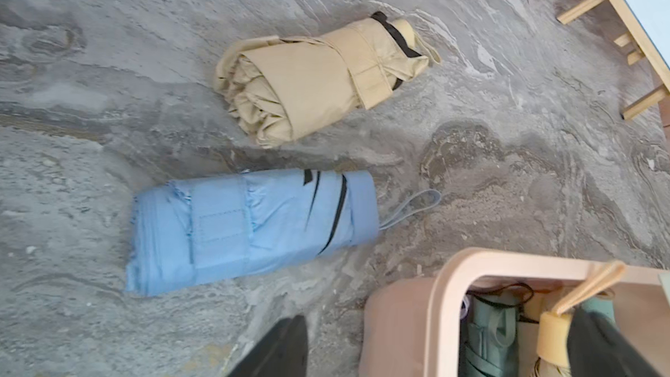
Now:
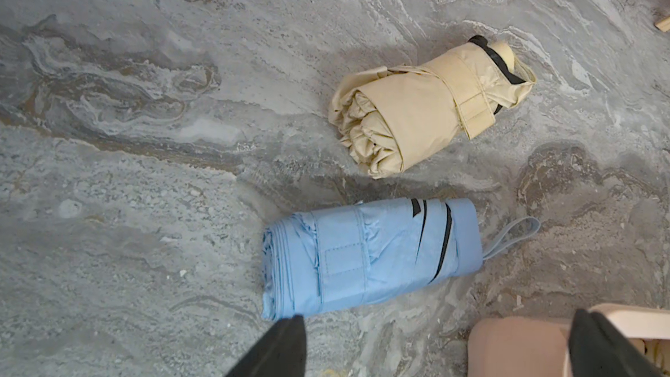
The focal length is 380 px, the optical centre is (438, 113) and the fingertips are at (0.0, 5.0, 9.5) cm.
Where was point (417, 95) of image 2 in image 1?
[308, 63]
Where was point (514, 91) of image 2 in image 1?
[411, 65]
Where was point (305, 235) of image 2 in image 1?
[177, 201]
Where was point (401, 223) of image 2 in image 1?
[289, 190]
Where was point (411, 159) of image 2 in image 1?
[302, 127]
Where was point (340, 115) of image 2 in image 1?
[226, 83]
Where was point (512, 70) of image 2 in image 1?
[412, 46]
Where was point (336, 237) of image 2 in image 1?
[214, 204]
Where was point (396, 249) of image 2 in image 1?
[283, 216]
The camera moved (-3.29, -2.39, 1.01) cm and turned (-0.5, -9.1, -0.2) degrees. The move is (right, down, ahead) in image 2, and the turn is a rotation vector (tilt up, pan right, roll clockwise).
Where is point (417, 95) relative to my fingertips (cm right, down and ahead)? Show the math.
In image 1: (308, 63)
Lens distortion: small
With the camera's turn undone = (308, 63) rotated by (0.5, 9.1, 0.2) degrees = (373, 61)
Shift in x = 373 − 417 = -44 px
Pixels from centre = 373 − 438 = -65 px
Depth = (focal length × move right − pixels from centre × move ahead) / shift = (380 × (-3.29) − (-65) × 1.01) / (-44) = (-1250.2 − (-65.65)) / (-44) = -1184.55 / (-44) = 26.9 cm
Right of the camera = (x − centre x) × depth / focal length = (417 − 438) × 26.9 / 380 = -1.5 cm
Down from the camera = (y − centre y) × depth / focal length = (95 − 113) × 26.9 / 380 = -1.3 cm
From the fingertips = (right, down, depth) − fingertips = (-1.5, -1.3, 26.9) − (0.0, 5.0, 9.5) = (-1.5, -6.3, 17.4) cm
Would the fingertips close on that exact spot? no
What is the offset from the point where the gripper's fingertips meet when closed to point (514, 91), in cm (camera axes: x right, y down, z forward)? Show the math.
In image 1: (411, 65)
Lens distortion: small
With the camera's turn undone = (411, 65) rotated by (0.5, 9.1, 0.2) degrees = (472, 62)
Shift in x = 472 − 514 = -42 px
Pixels from centre = 472 − 438 = 34 px
Depth = (focal length × move right − pixels from centre × move ahead) / shift = (380 × (-3.29) − 34 × 1.01) / (-42) = (-1250.2 − 34.34) / (-42) = -1284.54 / (-42) = 30.6 cm
Right of the camera ≈ 6.0 cm
Down from the camera ≈ -1.6 cm
From the fingertips = (right, down, depth) − fingertips = (6.0, -1.6, 30.6) − (0.0, 5.0, 9.5) = (6.0, -6.6, 21.1) cm
Would the fingertips close on that exact spot? no
